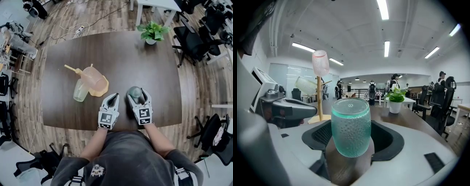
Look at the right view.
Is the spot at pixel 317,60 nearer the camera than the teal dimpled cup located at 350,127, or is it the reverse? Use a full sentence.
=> Of the spot at pixel 317,60 and the teal dimpled cup located at 350,127, the one in front from the camera's view is the teal dimpled cup located at 350,127.
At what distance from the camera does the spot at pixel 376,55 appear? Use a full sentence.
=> Measured from the camera, the spot at pixel 376,55 is 347 centimeters away.
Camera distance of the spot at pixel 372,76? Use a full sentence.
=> Relative to the camera, the spot at pixel 372,76 sits at a depth of 538 centimeters.
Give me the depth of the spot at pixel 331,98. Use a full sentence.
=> From the viewpoint of this photo, the spot at pixel 331,98 is 447 centimeters away.
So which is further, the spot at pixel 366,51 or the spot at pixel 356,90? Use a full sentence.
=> For the spot at pixel 366,51 versus the spot at pixel 356,90, the deeper object is the spot at pixel 356,90.
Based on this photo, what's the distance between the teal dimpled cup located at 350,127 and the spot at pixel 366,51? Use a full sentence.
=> The teal dimpled cup located at 350,127 and the spot at pixel 366,51 are 438 centimeters apart.
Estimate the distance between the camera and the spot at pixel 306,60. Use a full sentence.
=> The estimated depth of the spot at pixel 306,60 from the camera is 252 centimeters.
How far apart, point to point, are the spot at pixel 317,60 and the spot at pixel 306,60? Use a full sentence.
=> Taking depth into account, the spot at pixel 317,60 and the spot at pixel 306,60 are 410 centimeters apart.
